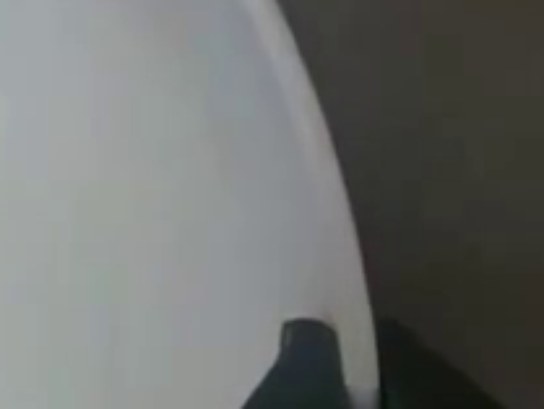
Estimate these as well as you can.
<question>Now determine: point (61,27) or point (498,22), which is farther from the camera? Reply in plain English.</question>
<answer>Out of point (61,27) and point (498,22), the one further from the camera is point (498,22).</answer>
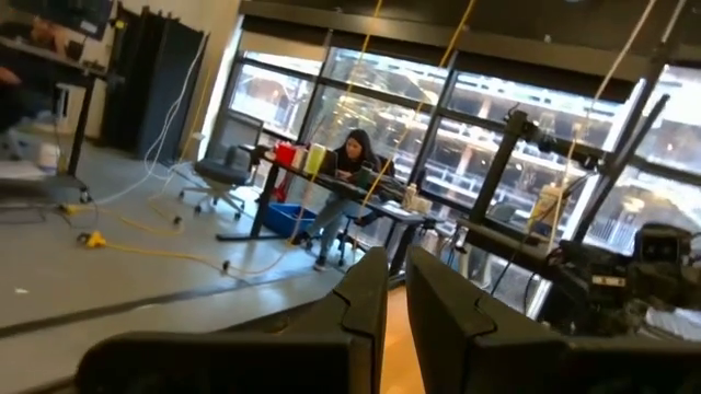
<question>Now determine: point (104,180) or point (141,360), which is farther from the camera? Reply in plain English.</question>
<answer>Out of point (104,180) and point (141,360), the one further from the camera is point (104,180).</answer>
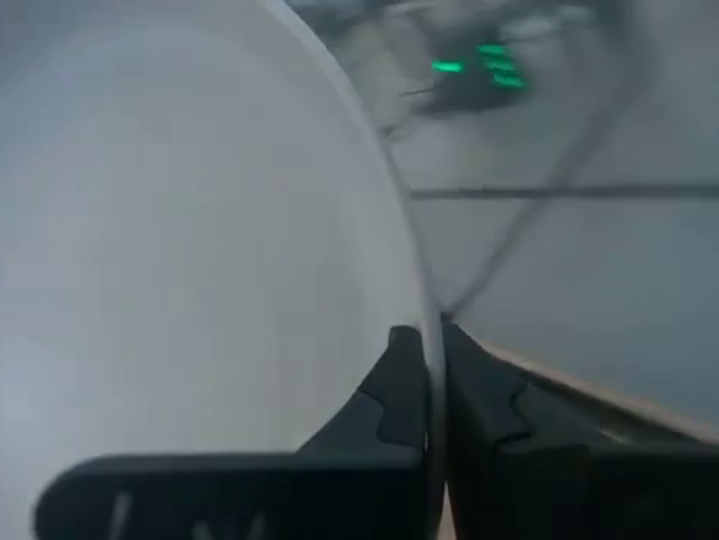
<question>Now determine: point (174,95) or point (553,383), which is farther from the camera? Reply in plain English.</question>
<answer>Out of point (174,95) and point (553,383), the one further from the camera is point (553,383).</answer>
